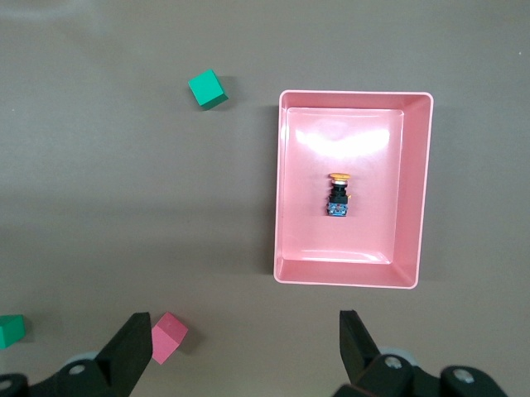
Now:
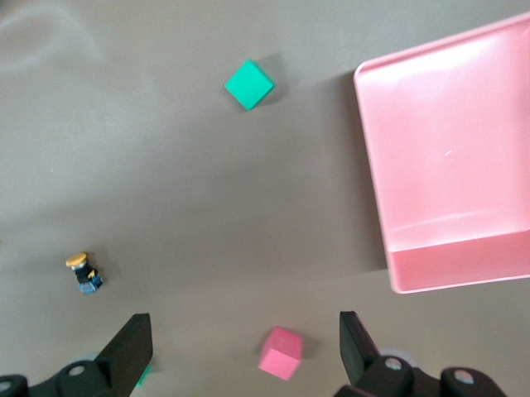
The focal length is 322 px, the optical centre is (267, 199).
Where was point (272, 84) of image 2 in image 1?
[223, 93]
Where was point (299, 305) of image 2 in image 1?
[193, 293]
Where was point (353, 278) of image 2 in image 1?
[246, 276]
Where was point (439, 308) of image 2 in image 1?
[311, 321]
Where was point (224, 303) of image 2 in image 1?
[126, 276]
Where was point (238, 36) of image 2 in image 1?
[210, 55]
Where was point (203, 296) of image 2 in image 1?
[108, 264]
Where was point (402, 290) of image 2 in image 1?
[281, 280]
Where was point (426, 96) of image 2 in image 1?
[332, 139]
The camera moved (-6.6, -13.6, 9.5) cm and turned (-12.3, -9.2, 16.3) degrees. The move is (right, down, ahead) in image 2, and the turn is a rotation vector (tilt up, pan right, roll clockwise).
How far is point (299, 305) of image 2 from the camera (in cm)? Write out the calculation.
Same point in image 1: (193, 293)
Lens distortion: small
With the camera's turn undone = (193, 293) rotated by (12.3, 9.2, -16.3) degrees = (265, 230)
Parallax in y = 230 - 305 = -75 px
Pixels from centre = 230 - 199 = 31 px
Depth = (focal length * move down - pixels from centre * move ahead) / parallax = (322 * (-13.6) - 31 * 9.5) / (-75) = (-4379.2 - 294.5) / (-75) = -4673.7 / (-75) = 62.3 cm
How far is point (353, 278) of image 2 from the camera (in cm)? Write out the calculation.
Same point in image 1: (246, 276)
Lens distortion: small
With the camera's turn undone = (246, 276) rotated by (12.3, 9.2, -16.3) degrees = (310, 202)
Parallax in y = 202 - 278 = -76 px
Pixels from centre = 202 - 199 = 3 px
Depth = (focal length * move down - pixels from centre * move ahead) / parallax = (322 * (-13.6) - 3 * 9.5) / (-76) = (-4379.2 - 28.5) / (-76) = -4407.7 / (-76) = 58.0 cm
